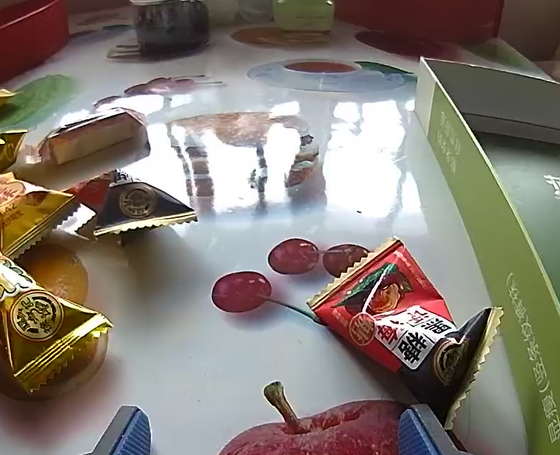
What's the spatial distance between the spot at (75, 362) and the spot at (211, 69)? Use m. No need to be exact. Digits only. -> 0.25
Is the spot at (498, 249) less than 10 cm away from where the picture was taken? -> Nope
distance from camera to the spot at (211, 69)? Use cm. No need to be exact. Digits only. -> 31
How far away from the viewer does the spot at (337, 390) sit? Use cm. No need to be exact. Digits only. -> 13
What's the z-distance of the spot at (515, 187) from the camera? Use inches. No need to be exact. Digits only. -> 8
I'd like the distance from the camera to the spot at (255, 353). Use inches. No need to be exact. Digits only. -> 5
